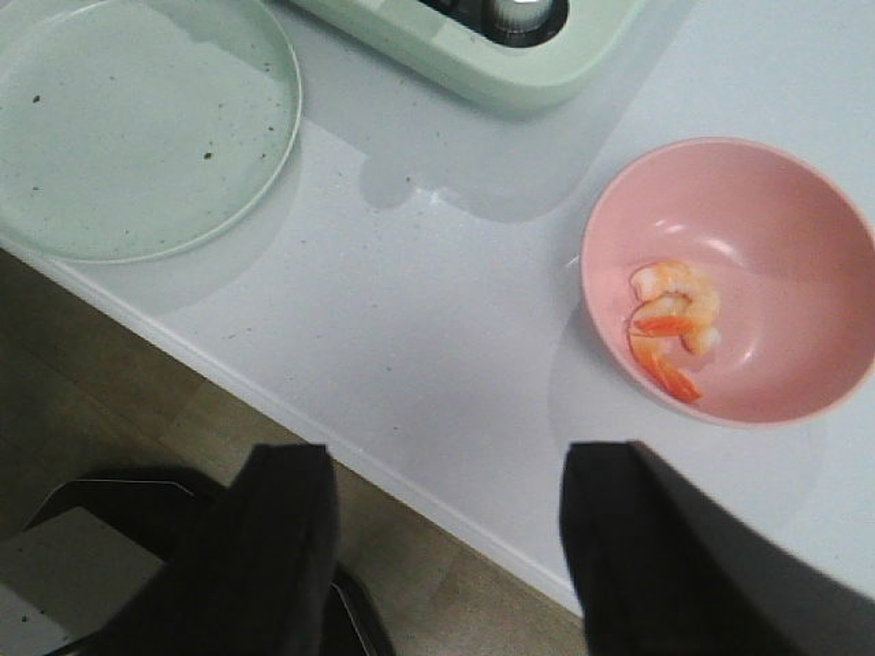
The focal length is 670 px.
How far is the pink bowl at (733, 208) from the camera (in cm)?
30.7
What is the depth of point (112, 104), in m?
0.372
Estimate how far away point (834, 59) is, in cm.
40.2
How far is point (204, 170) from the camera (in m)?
0.361
